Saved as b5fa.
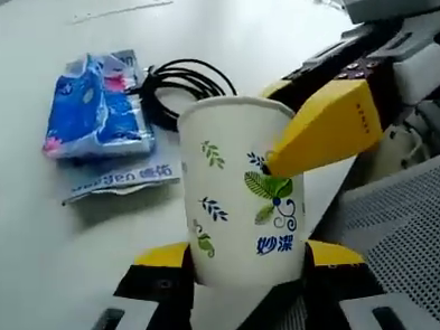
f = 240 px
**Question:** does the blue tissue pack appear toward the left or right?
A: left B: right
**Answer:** A

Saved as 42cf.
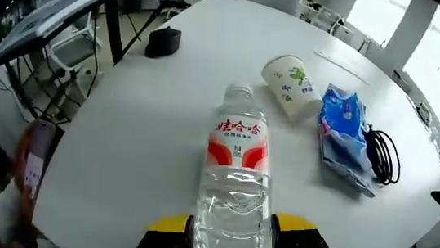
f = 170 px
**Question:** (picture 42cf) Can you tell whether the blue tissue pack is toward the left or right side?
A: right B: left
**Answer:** A

